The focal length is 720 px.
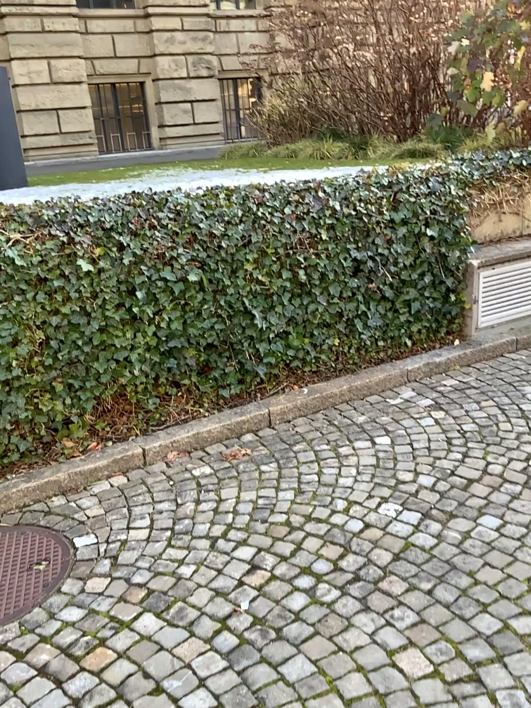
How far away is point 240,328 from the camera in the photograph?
4.04 metres

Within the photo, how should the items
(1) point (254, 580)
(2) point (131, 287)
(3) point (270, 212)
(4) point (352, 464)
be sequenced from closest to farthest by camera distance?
(1) point (254, 580) → (4) point (352, 464) → (2) point (131, 287) → (3) point (270, 212)

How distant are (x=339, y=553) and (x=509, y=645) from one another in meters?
0.74

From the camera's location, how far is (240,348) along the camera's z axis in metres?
4.07

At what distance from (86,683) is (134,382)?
5.85 ft

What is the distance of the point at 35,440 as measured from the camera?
359 centimetres

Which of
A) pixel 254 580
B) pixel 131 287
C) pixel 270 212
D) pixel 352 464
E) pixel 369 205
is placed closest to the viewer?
pixel 254 580

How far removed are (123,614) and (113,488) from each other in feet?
3.11

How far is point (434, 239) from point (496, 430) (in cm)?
152

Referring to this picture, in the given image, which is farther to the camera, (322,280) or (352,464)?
(322,280)

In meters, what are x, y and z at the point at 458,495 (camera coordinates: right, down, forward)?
(0.84, 0.61, 3.11)

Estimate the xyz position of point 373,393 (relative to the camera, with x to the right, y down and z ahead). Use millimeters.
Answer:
(632, 229, 4222)

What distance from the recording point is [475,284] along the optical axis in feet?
16.0

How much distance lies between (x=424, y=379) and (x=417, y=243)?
908 millimetres

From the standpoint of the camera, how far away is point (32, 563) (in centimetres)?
286

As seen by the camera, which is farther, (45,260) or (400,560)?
(45,260)

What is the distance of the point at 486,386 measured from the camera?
13.9ft

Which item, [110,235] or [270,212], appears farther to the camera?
[270,212]

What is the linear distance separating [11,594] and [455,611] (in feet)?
5.25

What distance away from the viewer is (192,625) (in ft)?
7.95

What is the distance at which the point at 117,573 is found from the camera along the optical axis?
8.96 ft

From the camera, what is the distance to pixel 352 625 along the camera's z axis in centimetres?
236

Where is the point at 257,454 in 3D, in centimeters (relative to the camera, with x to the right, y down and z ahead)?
(-4, 50, 359)
